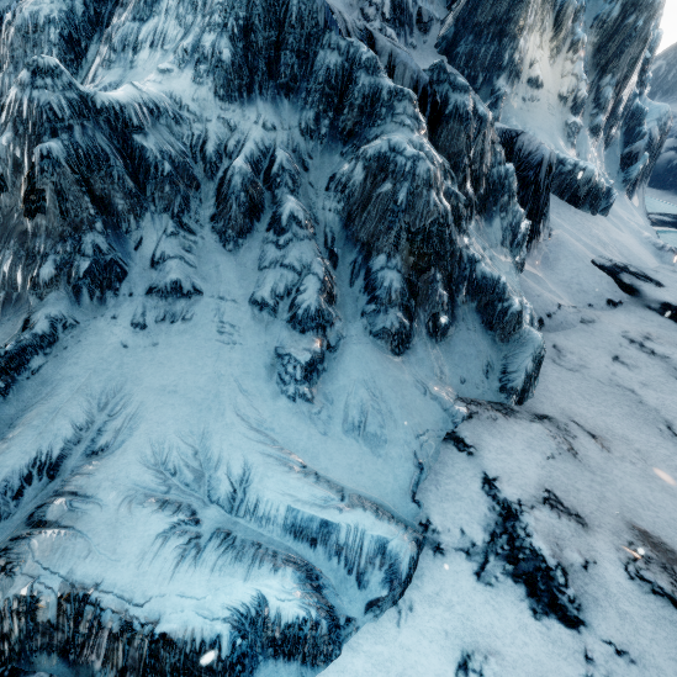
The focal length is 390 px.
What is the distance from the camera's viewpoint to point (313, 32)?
243 inches

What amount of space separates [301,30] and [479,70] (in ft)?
39.2

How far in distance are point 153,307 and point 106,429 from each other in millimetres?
1484

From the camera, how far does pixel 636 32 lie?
1553cm

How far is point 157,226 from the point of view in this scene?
16.0ft

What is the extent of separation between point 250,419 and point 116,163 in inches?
131

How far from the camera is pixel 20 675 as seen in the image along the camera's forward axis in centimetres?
287

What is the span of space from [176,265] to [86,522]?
285cm

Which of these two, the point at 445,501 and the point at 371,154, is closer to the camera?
the point at 445,501

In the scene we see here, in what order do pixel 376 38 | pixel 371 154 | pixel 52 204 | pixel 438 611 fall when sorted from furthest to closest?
pixel 376 38 → pixel 371 154 → pixel 52 204 → pixel 438 611

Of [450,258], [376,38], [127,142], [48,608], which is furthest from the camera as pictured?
[376,38]

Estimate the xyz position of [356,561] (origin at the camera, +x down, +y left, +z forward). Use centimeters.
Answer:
(201, -17, 366)

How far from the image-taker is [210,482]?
365 centimetres

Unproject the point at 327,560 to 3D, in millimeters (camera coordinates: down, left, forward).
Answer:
(1987, 98, 3640)

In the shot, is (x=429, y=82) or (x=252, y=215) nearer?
(x=252, y=215)

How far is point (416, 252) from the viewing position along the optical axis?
576 centimetres

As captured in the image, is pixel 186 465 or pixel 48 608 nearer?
pixel 48 608

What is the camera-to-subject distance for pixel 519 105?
15208 mm

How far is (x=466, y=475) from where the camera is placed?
15.6 ft

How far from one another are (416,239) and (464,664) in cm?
474

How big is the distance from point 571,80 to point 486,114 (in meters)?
12.3

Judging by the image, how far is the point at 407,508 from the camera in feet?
14.3

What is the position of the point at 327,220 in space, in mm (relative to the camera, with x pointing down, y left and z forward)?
(-1783, 165, 5845)
